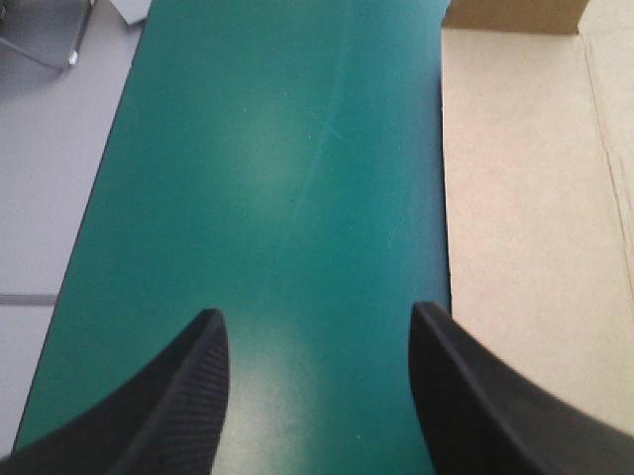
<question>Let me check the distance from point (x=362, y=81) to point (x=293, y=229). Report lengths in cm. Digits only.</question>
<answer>12.9</answer>
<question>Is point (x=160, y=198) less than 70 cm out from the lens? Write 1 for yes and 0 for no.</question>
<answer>1</answer>
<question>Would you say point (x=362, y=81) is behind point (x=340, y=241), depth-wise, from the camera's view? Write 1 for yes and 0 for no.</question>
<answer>1</answer>
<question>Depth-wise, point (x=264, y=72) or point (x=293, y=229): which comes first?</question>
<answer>point (x=293, y=229)</answer>
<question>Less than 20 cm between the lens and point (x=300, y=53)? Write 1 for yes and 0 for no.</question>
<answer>0</answer>
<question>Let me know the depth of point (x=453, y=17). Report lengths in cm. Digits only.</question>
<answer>34.1</answer>
